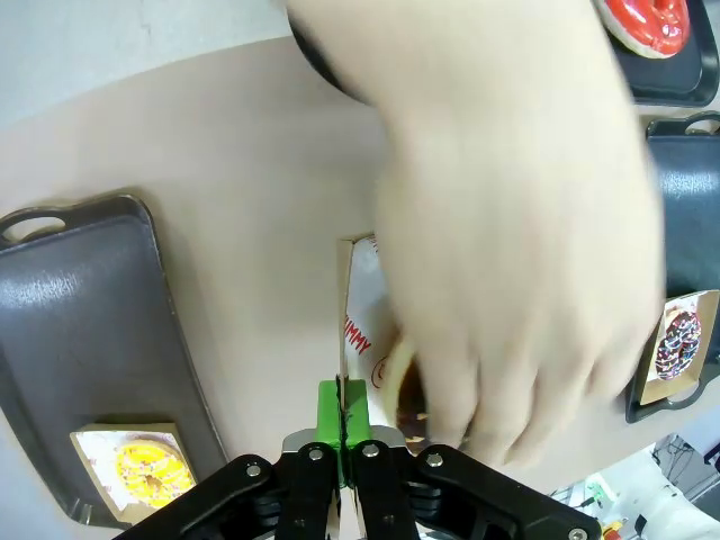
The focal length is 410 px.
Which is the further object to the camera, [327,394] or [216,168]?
[216,168]

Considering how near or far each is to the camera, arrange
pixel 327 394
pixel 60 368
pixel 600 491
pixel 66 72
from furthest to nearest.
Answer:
1. pixel 600 491
2. pixel 60 368
3. pixel 66 72
4. pixel 327 394

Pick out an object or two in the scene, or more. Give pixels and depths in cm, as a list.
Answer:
- box wall (358, 326): 14.6 cm
- donut (411, 394): 15.8 cm

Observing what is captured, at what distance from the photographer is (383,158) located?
342 mm

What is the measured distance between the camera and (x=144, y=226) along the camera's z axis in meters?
0.329

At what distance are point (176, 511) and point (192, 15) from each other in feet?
1.213

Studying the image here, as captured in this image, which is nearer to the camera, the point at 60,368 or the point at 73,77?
the point at 73,77

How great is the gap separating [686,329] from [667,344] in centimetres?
3.8

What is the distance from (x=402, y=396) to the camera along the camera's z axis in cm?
15.9

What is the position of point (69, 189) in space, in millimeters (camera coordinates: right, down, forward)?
(-267, -83, 313)

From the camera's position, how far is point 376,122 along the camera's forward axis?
33.4 centimetres

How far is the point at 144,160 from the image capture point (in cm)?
31.8

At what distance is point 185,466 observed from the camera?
0.372 meters

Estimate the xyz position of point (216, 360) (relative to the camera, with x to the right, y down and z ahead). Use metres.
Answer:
(-0.132, 0.080, 0.376)

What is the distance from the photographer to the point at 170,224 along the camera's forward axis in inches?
13.22

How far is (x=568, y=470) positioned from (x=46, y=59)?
2.665ft

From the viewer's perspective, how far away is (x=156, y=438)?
1.203ft

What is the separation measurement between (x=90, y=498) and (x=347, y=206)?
50.5cm
